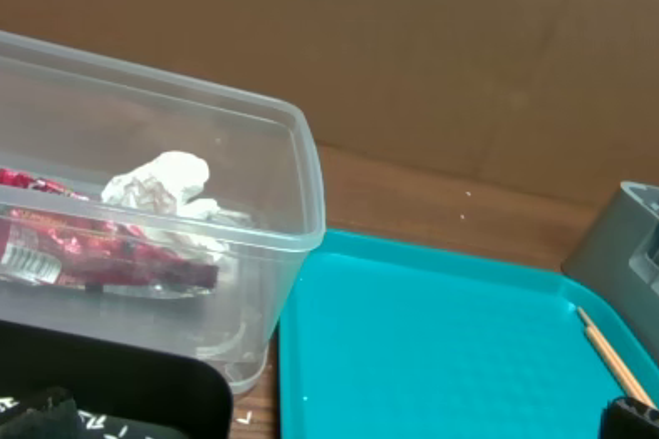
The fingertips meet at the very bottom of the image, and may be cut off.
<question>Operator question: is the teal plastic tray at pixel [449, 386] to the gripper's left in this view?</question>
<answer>No.</answer>
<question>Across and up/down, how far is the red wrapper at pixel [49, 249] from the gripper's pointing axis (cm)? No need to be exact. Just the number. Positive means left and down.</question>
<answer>(+13, +4)</answer>
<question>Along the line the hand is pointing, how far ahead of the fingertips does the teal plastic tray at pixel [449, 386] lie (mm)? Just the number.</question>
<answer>203</answer>
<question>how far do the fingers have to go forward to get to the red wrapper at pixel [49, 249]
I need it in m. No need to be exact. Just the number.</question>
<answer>0.13</answer>
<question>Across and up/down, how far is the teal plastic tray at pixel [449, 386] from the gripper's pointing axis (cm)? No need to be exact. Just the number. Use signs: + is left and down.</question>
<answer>(-7, +18)</answer>
